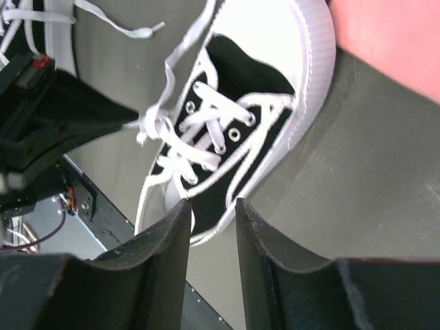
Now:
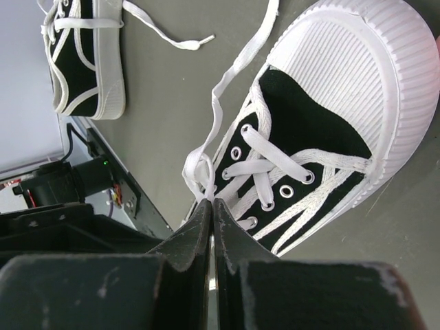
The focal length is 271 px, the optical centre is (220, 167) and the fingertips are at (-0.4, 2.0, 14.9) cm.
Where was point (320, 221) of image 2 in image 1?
[263, 159]
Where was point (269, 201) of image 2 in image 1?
[221, 145]
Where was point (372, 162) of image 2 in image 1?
[295, 97]
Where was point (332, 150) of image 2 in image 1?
[266, 90]
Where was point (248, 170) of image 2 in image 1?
[201, 120]
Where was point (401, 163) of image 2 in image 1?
[318, 101]
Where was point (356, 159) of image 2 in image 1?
[284, 96]
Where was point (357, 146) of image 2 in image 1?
[283, 85]
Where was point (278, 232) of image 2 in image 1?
[231, 173]
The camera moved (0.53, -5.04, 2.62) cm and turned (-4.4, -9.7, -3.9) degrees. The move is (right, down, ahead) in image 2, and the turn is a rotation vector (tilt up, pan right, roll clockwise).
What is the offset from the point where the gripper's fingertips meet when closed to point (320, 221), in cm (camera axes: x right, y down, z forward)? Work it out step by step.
Match in image 1: (263, 159)
Lens distortion: small
Without the rotation = (263, 159) rotated by (4.4, 9.7, 3.9) degrees = (313, 142)
Parallax in y = 142 − 221 = -79 px
Pixels from centre = 142 − 167 = -25 px
Depth = (focal length × move down − pixels from centre × move ahead) / parallax = (271 × (-5.04) − (-25) × 2.62) / (-79) = (-1365.84 − (-65.5)) / (-79) = -1300.34 / (-79) = 16.5 cm
Right of the camera = (x − centre x) × depth / focal length = (320 − 220) × 16.5 / 271 = 6.1 cm
Down from the camera = (y − centre y) × depth / focal length = (221 − 167) × 16.5 / 271 = 3.3 cm
Offset = (right, down, depth) − fingertips = (6.1, 3.3, 16.5) − (-0.4, 2.0, 14.9) = (6.5, 1.3, 1.6) cm
Between the fingers? no
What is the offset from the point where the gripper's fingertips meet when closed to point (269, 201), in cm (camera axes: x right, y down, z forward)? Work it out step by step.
Match in image 1: (221, 145)
Lens distortion: small
Without the rotation = (221, 145) rotated by (4.4, 9.7, 3.9) degrees = (270, 125)
Parallax in y = 125 − 201 = -76 px
Pixels from centre = 125 − 167 = -42 px
Depth = (focal length × move down − pixels from centre × move ahead) / parallax = (271 × (-5.04) − (-42) × 2.62) / (-76) = (-1365.84 − (-110.04)) / (-76) = -1255.8 / (-76) = 16.5 cm
Right of the camera = (x − centre x) × depth / focal length = (269 − 220) × 16.5 / 271 = 3.0 cm
Down from the camera = (y − centre y) × depth / focal length = (201 − 167) × 16.5 / 271 = 2.1 cm
Offset = (right, down, depth) − fingertips = (3.0, 2.1, 16.5) − (-0.4, 2.0, 14.9) = (3.4, 0.1, 1.6) cm
Between the fingers? maybe
